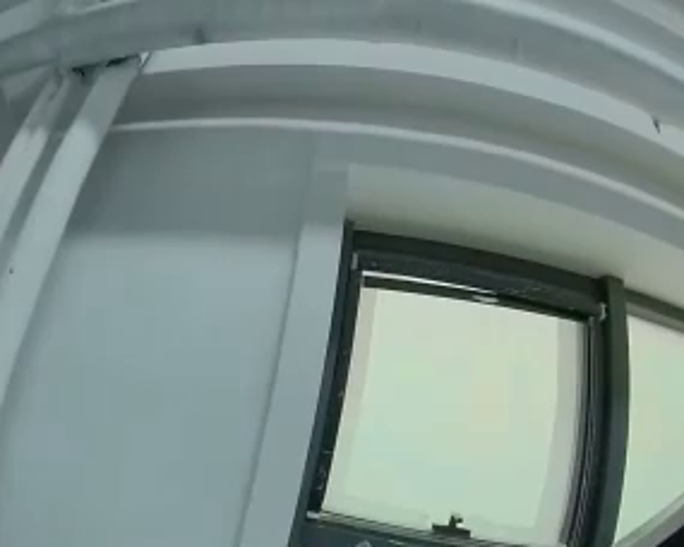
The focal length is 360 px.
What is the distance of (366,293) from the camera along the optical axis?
47.70 inches

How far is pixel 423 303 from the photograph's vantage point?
122.9cm

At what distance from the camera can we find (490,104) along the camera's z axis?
1.07 metres

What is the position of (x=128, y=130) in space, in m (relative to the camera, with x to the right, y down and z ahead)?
(-0.646, -0.509, 1.056)

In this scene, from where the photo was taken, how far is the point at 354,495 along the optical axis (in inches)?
37.28

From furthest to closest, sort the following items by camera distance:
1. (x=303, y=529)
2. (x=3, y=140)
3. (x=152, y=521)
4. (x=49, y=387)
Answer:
(x=3, y=140) > (x=303, y=529) > (x=49, y=387) > (x=152, y=521)

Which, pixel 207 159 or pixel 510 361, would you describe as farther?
pixel 510 361

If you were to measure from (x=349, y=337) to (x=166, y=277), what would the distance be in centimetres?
55.7

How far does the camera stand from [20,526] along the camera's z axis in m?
0.47

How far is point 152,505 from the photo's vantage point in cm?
56.8

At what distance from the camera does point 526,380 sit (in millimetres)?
1164

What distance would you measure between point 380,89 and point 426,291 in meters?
0.59

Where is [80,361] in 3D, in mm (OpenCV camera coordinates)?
(-616, 187, 693)

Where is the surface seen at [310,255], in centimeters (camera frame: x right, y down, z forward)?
(-6.9, -4.2, 85.6)

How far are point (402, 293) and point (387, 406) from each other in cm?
36.1

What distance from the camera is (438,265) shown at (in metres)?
1.21

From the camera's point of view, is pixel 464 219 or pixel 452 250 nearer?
pixel 464 219

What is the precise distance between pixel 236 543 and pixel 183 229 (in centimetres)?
76.1

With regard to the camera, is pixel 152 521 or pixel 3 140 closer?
pixel 152 521

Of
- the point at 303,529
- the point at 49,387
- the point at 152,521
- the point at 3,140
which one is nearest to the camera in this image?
the point at 152,521

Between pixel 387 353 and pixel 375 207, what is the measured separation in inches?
17.27

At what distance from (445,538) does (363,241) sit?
36.21 inches

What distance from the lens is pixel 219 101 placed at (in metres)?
1.09
